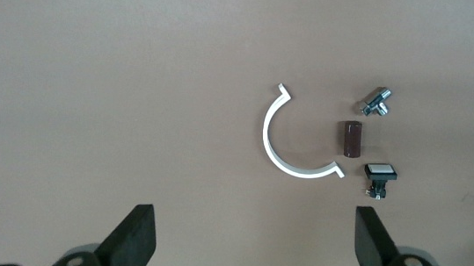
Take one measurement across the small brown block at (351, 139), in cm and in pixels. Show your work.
Physical span ≈ 6.4 cm
Opposite edges: (351, 157), (353, 121)
Apparent span = √((353 − 351)² + (157 − 121)²) = 36 px
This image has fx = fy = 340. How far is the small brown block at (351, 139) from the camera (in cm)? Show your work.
Depth = focal length × physical span ÷ apparent span = 340 × 6.4 ÷ 36 = 60.4 cm
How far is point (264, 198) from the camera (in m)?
0.639
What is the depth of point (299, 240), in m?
0.656
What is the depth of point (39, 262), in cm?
66.2
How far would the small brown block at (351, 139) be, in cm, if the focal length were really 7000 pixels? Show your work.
Depth = focal length × physical span ÷ apparent span = 7000 × 6.4 ÷ 36 = 1244.4 cm
